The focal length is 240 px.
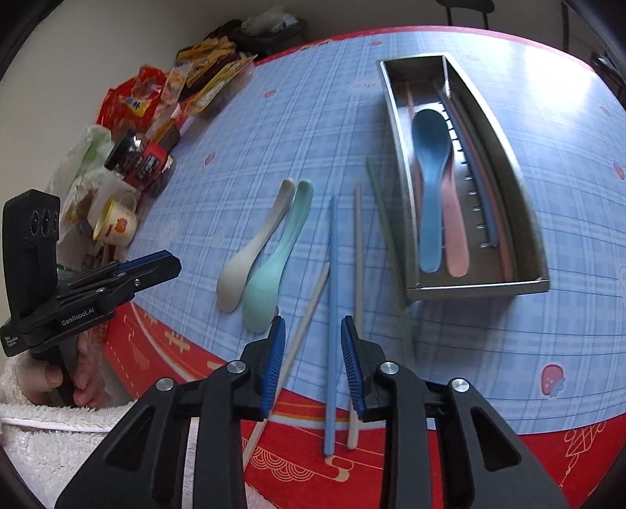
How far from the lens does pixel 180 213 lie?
335mm

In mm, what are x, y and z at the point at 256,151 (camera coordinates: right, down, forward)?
(-76, -150, 300)

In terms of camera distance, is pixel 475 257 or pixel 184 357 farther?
pixel 184 357

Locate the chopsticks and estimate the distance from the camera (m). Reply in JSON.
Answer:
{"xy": [333, 314], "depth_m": 0.183}

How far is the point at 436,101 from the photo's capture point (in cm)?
20.5

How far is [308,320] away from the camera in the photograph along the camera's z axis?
0.635ft

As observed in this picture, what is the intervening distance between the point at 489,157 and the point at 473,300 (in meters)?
0.126

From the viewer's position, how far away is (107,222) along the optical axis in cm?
33.3

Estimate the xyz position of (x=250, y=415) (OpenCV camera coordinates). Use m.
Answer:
(-0.020, 0.049, 0.063)

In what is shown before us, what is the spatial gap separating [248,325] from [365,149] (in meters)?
0.208

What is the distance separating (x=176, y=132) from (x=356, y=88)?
0.428 metres

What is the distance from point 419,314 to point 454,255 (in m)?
0.049

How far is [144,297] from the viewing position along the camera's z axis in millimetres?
319

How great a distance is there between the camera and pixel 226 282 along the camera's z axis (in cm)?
22.7

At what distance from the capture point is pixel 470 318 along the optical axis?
0.141 m

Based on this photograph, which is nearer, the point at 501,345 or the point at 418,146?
the point at 501,345

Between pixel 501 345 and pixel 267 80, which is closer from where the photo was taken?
pixel 501 345

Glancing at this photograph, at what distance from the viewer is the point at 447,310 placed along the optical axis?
0.150 meters
